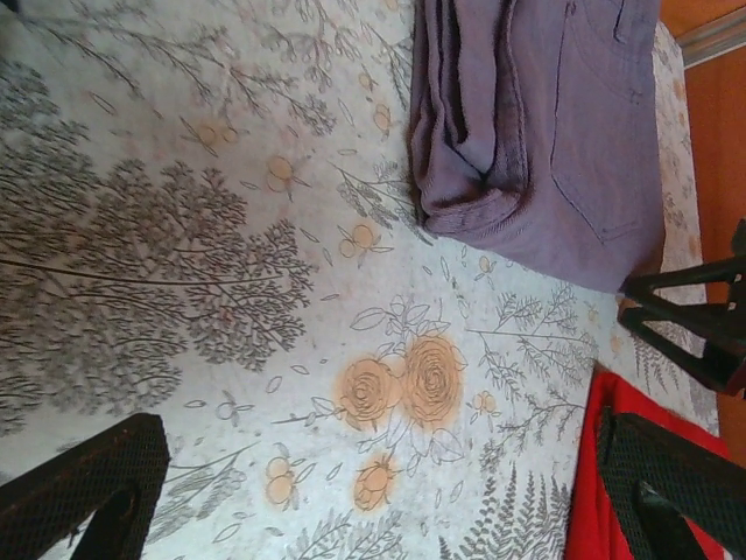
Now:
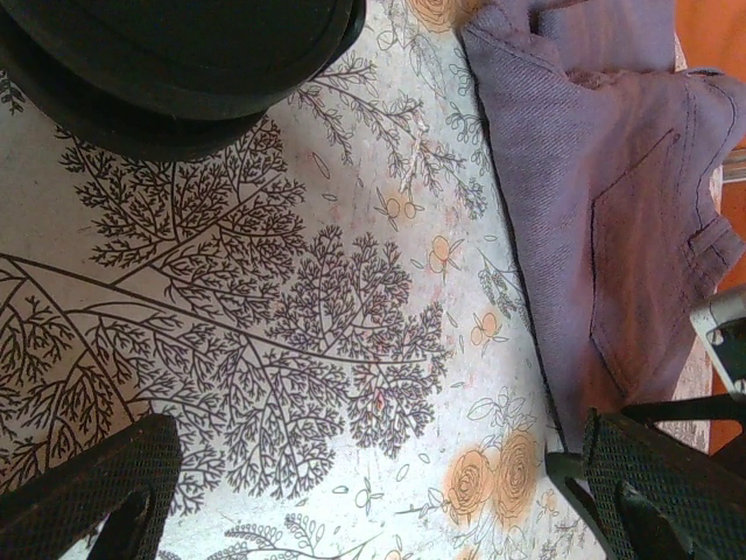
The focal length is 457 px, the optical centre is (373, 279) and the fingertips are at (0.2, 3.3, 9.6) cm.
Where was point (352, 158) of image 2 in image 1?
[142, 92]
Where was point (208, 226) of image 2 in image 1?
out of view
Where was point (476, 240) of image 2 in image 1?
[327, 156]
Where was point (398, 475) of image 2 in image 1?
[268, 387]
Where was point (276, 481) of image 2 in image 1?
[112, 399]
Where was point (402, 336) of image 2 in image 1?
[245, 256]
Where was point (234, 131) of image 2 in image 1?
out of view
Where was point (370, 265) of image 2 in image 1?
[187, 192]
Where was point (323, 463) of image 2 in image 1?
[167, 381]
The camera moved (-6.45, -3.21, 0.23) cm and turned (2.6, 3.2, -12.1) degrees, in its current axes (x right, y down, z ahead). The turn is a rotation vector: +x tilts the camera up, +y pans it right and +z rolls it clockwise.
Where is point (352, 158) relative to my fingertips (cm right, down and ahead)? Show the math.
In image 1: (142, 92)
Lens distortion: small
Corrected for the turn = (142, 92) rotated by (-2.6, -3.2, 12.1) degrees = (157, 64)
Parallax in x = 157 - 352 = -195 px
Pixels from centre = 157 - 373 = -216 px
Depth = (focal length * move right - pixels from centre * move ahead) / parallax = (457 * (-6.45) - (-216) * 0.23) / (-195) = (-2947.65 - (-49.68)) / (-195) = -2897.97 / (-195) = 14.9 cm
Right of the camera = (x - centre x) * depth / focal length = (352 - 373) * 14.9 / 457 = -0.7 cm
Down from the camera = (y - centre y) * depth / focal length = (158 - 279) * 14.9 / 457 = -3.9 cm
From the fingertips = (right, down, depth) - fingertips = (-0.7, -3.9, 14.9) - (0.2, 3.3, 9.6) = (-0.9, -7.2, 5.3) cm
Would closing now pinch that exact spot? no
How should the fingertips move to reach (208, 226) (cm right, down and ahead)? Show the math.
In image 1: out of view, so can't triangulate
Estimated depth: about 11.2 cm
Right of the camera = (x - centre x) * depth / focal length = (208 - 373) * 11.2 / 457 = -4.0 cm
Down from the camera = (y - centre y) * depth / focal length = (226 - 279) * 11.2 / 457 = -1.3 cm
From the fingertips = (right, down, depth) - fingertips = (-4.0, -1.3, 11.2) - (0.2, 3.3, 9.6) = (-4.2, -4.6, 1.6) cm
Would closing now pinch that exact spot? no
